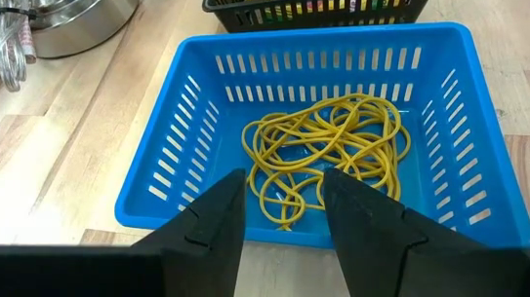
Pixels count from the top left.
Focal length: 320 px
The left/right gap between the gripper fingers and the blue tray at [176, 170] measures 5.3 centimeters to the left.
Along the tool axis, the blue tray at [176, 170] sits beyond the tool tip by 5.5 centimeters.
